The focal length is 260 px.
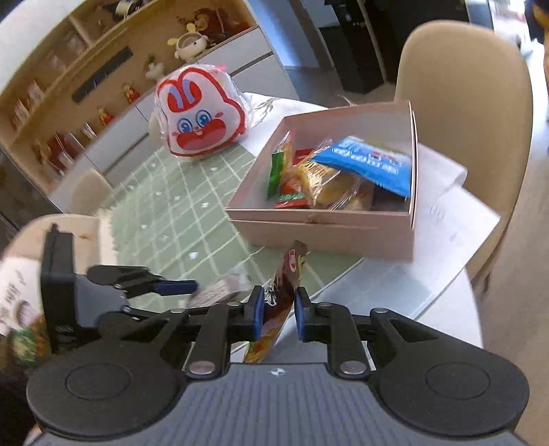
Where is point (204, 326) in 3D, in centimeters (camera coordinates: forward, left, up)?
(7.7, 2.4, -3.0)

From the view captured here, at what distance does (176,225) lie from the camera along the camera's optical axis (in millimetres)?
446

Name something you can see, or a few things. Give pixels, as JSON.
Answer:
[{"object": "red snack bag", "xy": [280, 302]}]

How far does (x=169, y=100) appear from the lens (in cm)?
46.9

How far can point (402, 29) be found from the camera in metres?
1.370

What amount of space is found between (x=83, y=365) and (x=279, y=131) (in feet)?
1.209

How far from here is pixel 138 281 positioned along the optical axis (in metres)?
0.257

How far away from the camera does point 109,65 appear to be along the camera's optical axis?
1096 millimetres

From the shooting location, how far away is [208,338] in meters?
0.069

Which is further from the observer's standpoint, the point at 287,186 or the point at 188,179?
the point at 188,179

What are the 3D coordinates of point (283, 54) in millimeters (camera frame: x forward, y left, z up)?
(2941, -81, 2486)

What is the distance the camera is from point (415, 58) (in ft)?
1.541

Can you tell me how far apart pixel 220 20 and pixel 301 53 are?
1939mm

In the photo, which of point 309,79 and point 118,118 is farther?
point 309,79

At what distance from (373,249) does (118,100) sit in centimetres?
173.8

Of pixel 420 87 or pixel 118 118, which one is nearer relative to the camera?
pixel 420 87

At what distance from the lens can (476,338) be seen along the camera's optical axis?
6.02 inches

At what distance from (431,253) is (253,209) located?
0.186m
